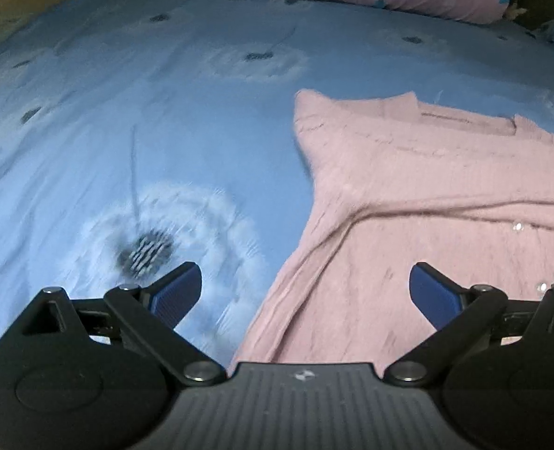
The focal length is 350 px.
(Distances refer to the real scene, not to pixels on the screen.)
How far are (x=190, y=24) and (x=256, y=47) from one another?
229 millimetres

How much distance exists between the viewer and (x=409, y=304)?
0.22m

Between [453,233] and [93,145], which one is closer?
[453,233]

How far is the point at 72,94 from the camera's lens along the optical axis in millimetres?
455

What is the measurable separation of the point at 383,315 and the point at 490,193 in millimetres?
175

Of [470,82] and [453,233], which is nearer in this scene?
[453,233]

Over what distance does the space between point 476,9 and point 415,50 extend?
37.2 centimetres

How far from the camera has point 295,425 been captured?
0.05 meters

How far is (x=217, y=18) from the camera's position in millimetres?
689

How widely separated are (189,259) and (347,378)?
204 mm

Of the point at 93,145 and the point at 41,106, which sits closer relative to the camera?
the point at 93,145

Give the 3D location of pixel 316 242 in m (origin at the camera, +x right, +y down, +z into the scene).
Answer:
(0.027, 0.012, 0.243)

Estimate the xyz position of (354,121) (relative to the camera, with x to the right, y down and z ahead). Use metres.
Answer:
(0.080, -0.107, 0.347)

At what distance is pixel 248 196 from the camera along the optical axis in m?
0.30

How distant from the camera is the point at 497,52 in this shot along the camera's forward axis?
0.62 m

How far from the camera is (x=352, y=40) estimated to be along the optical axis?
0.59 meters

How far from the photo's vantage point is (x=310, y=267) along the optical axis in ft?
0.78

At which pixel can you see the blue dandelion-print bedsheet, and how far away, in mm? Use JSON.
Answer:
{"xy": [120, 101], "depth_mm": 434}
